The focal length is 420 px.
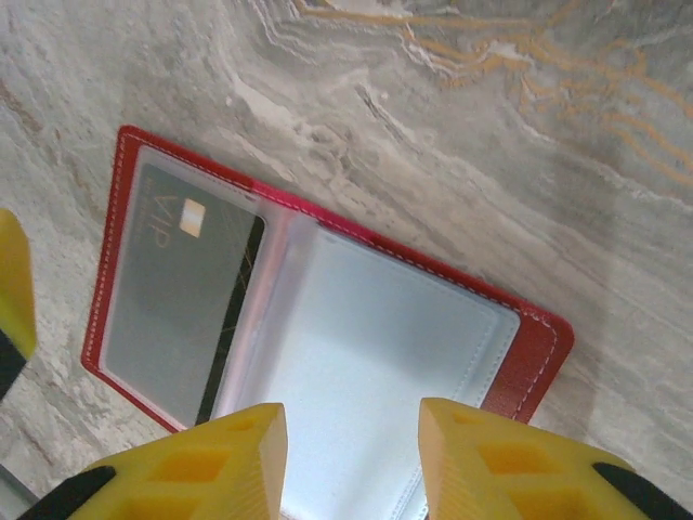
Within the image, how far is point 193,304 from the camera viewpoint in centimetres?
15.7

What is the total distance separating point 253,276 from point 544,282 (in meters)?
0.089

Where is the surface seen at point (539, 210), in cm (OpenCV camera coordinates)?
(4.8, -1.2, 10.5)

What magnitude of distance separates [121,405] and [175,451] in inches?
5.34

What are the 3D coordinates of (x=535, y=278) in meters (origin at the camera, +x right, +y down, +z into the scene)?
(0.048, 0.005, 0.108)

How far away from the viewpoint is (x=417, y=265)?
0.120 meters

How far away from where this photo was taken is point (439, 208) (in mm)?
115

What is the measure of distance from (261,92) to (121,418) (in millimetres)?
151

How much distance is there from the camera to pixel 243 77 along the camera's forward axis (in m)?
0.133

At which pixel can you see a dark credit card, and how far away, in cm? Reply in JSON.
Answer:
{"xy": [184, 293], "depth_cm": 15.7}

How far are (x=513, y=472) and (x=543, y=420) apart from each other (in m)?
0.046

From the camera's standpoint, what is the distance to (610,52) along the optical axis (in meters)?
0.094

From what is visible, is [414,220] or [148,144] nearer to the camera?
[414,220]

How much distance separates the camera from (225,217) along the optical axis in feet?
0.473

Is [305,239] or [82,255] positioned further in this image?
[82,255]

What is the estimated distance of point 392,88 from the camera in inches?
4.52

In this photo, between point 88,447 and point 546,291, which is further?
point 88,447

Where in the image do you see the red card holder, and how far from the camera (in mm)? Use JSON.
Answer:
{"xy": [541, 358], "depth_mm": 109}

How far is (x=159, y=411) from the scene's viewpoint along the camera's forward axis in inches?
6.83
